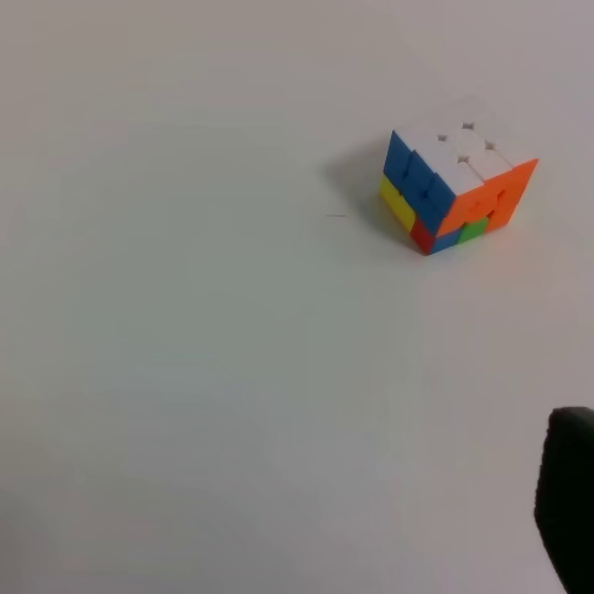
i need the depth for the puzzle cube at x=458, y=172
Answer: 40.0 cm
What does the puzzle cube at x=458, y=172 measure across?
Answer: 7.9 cm
